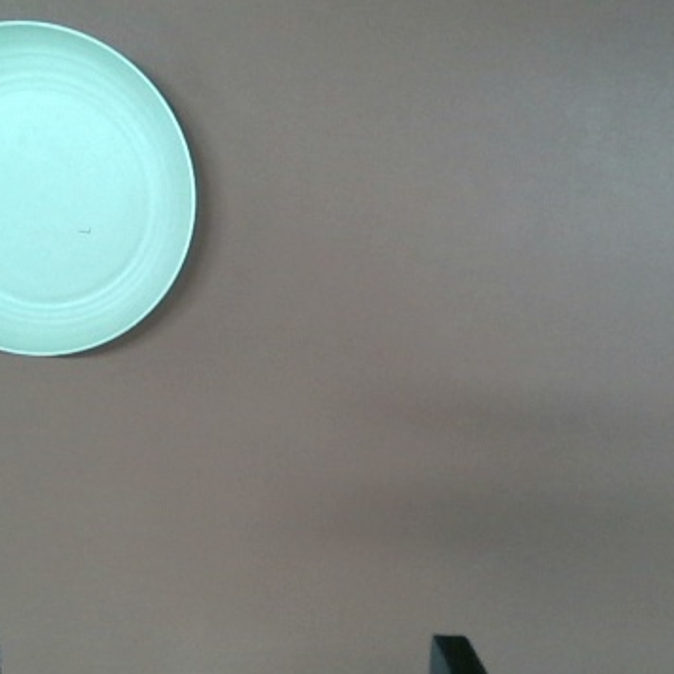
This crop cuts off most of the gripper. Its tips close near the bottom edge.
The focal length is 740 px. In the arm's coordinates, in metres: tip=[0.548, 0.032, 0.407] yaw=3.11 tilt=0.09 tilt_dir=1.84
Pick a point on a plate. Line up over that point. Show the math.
Plate: at (31, 188)
Where the gripper would land: (235, 353)
Error right in the image ~ -0.145 m
Error up in the image ~ 0.124 m
Image right, in the arm's axes = (cos(yaw), sin(yaw)) = (cos(3.11), sin(3.11)) = (-1.000, 0.032)
Image up, in the arm's axes = (-sin(yaw), cos(yaw)) = (-0.032, -1.000)
Move = error right * image right + error up * image up = -0.145 * (-1.000, 0.032) + 0.124 * (-0.032, -1.000) = (0.141, -0.129) m
Target = tip + move = (0.548, 0.032) + (0.141, -0.129) = (0.689, -0.097) m
Length of the move = sqrt(0.141**2 + (-0.129)**2) = 0.191 m
Lined up already (within 0.02 m)? 0.191 >= 0.02, so no
